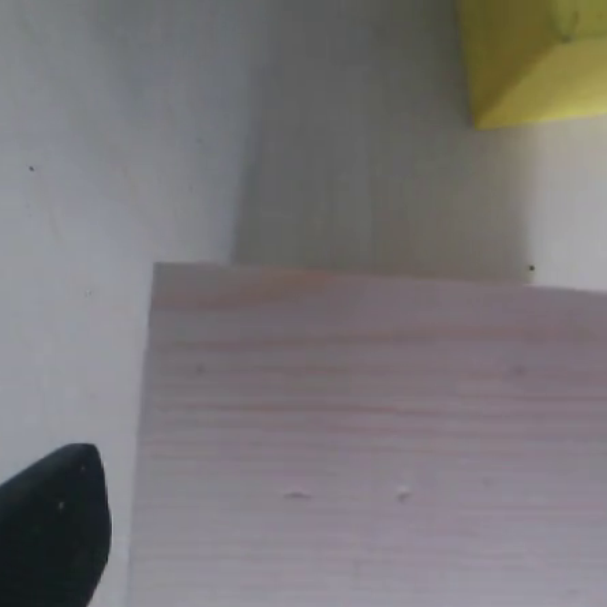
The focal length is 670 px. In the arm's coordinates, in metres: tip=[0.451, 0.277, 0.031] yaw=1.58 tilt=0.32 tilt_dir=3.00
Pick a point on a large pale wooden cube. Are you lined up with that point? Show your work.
Large pale wooden cube: pixel (426, 411)
Spot straight below the gripper: (378, 488)
Offset right in the picture ≈ 0.004 m
Offset up in the picture ≈ 0.019 m
Picture right, in the arm's axes = (cos(yaw), sin(yaw)) = (cos(1.58), sin(1.58)) = (-0.009, 1.000)
Picture up, in the arm's axes = (-sin(yaw), cos(yaw)) = (-1.000, -0.009)
Move = offset right * picture right + offset up * picture up = 0.004 * (-0.009, 1.000) + 0.019 * (-1.000, -0.009) = (-0.019, 0.004) m
Target = tip + move = (0.451, 0.277) + (-0.019, 0.004) = (0.432, 0.281) m
Length of the move = sqrt((-0.019)^2 + 0.004^2) = 0.019 m
Lined up (within 0.02 m)? 0.019 < 0.02, so yes
